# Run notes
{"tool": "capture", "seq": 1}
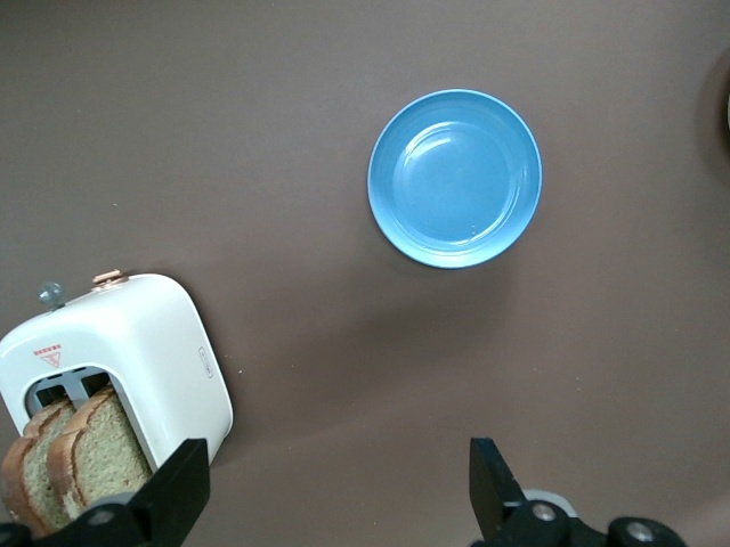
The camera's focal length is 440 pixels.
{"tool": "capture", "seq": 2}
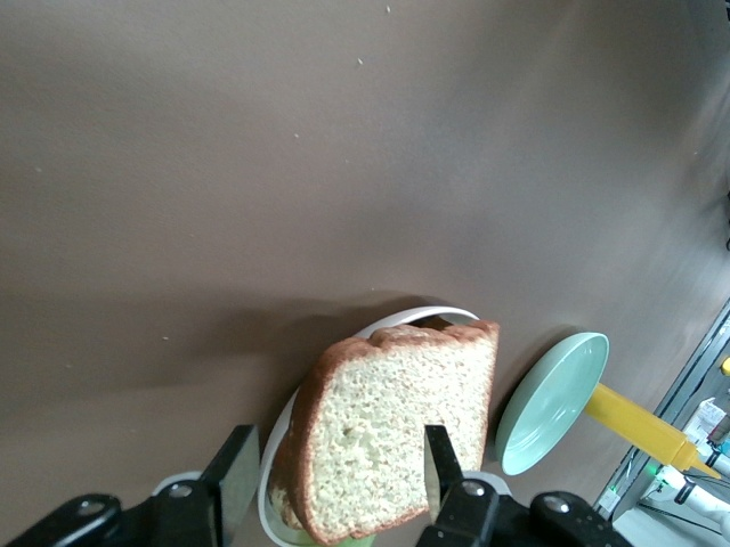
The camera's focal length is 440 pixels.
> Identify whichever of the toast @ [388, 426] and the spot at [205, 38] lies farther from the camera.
The toast @ [388, 426].
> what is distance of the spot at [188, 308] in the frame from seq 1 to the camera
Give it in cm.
50.9 cm.
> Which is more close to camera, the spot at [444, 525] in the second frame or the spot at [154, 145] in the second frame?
The spot at [444, 525] in the second frame.
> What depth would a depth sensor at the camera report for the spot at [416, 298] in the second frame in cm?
29.2 cm.
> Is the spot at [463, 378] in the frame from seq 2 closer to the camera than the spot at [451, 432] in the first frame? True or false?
True.
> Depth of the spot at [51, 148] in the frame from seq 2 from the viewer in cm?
13.8 cm.
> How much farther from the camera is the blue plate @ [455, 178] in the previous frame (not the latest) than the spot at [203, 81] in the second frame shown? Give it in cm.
36.0 cm.
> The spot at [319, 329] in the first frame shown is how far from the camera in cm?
55.2 cm.
